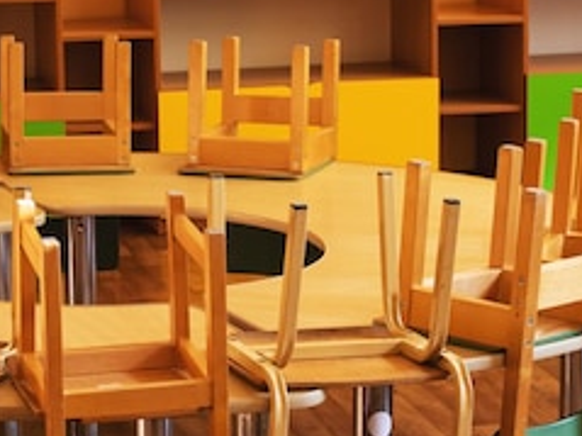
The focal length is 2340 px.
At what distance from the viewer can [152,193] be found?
5.37 m

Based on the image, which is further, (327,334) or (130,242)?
(130,242)

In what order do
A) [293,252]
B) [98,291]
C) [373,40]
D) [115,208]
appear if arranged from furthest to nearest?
[373,40] > [98,291] > [115,208] > [293,252]

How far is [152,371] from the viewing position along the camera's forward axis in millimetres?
3782

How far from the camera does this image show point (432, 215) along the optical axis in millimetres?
5055

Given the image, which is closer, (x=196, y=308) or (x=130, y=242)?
(x=196, y=308)

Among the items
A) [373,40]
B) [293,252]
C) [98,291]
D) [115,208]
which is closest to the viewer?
[293,252]

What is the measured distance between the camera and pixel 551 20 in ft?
29.6

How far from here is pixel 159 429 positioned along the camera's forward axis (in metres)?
4.32

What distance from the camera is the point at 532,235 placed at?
378cm

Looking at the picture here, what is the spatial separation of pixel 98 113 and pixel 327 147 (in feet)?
1.86

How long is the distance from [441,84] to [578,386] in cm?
402

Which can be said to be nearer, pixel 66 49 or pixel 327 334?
pixel 327 334

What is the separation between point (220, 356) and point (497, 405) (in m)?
2.63

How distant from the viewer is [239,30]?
8710 millimetres

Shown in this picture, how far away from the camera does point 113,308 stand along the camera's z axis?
4274 mm

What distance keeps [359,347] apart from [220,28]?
489cm

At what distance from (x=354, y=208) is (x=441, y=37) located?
12.9 feet

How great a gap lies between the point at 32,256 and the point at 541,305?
2.75ft

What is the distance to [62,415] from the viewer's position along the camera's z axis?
357 cm

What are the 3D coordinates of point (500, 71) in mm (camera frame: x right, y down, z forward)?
(775, -542, 8788)

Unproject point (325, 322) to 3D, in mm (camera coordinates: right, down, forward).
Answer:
(59, 183, 4091)

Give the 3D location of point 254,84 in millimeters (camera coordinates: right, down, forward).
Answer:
(-129, -473, 8294)
